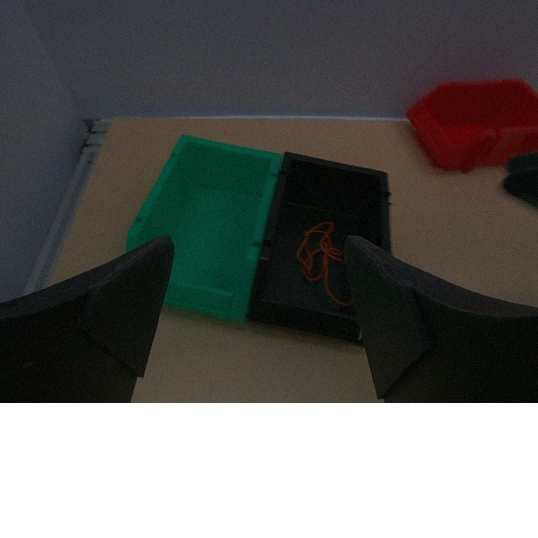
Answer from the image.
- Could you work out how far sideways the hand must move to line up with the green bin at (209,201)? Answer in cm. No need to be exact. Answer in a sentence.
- The sideways correction needed to align the end effector with the green bin at (209,201) is 7 centimetres left.
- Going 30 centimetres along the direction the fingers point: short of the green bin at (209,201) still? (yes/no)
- no
